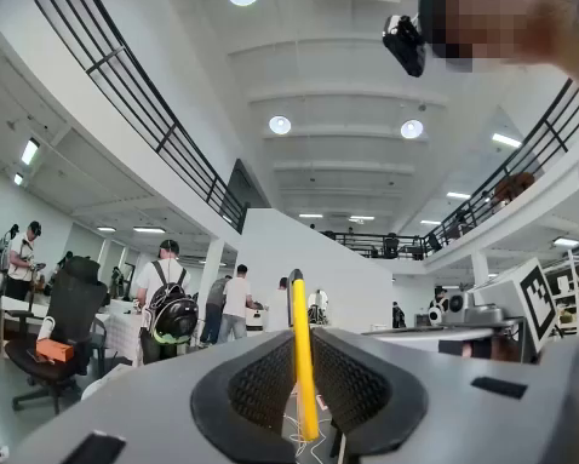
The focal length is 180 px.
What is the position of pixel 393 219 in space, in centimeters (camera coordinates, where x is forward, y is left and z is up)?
(801.9, -497.6, 63.7)

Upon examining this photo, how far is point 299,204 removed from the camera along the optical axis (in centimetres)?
831.8

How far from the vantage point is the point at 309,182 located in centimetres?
706.2

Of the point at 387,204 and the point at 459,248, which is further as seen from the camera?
the point at 387,204

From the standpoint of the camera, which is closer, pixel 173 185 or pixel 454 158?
pixel 173 185

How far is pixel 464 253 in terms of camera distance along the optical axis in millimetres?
3370

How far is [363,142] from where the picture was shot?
205.44 inches

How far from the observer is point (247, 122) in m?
4.82

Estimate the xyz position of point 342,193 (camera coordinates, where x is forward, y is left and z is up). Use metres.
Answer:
(7.353, -2.177, 1.638)

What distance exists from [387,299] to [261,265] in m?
3.08

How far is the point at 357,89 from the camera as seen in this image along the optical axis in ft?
12.42

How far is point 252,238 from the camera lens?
4.74 m

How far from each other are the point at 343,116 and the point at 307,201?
4.07 m

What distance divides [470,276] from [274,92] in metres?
8.63

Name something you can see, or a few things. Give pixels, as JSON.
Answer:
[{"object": "utility knife", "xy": [303, 364]}]

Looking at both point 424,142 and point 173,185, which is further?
point 424,142

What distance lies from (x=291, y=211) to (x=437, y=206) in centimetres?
657.6

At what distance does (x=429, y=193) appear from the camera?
5.42 metres
